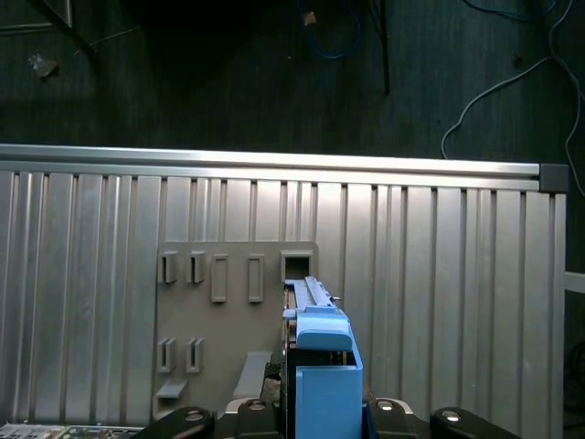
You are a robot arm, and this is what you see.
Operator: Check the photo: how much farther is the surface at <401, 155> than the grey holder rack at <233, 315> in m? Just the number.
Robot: 0.84
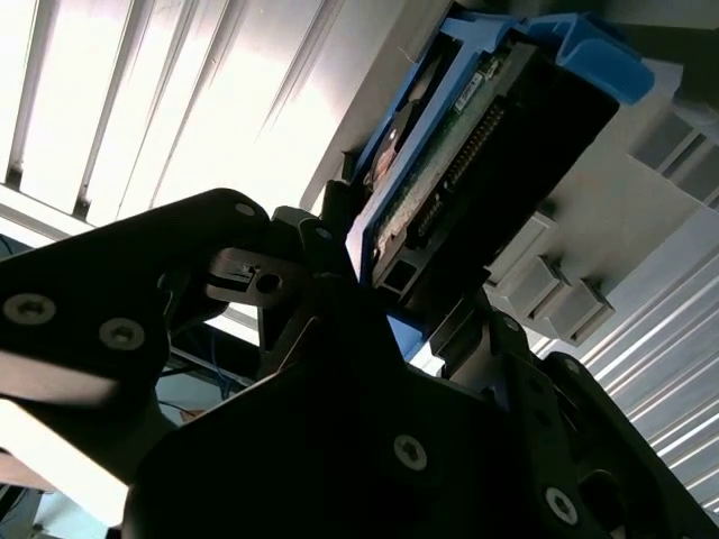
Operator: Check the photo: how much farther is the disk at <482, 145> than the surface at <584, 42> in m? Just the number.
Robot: 0.02
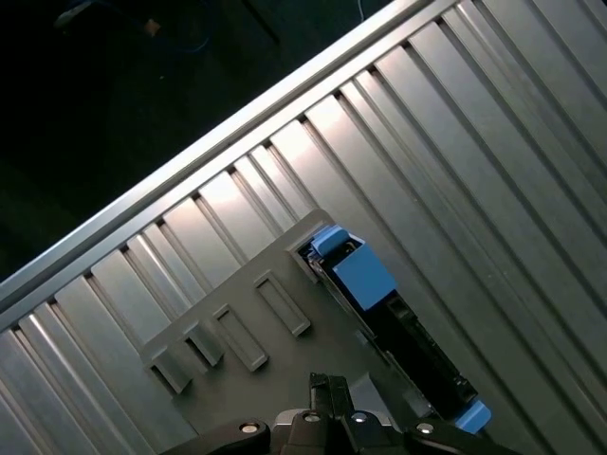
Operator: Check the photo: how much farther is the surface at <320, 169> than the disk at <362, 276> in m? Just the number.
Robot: 0.16
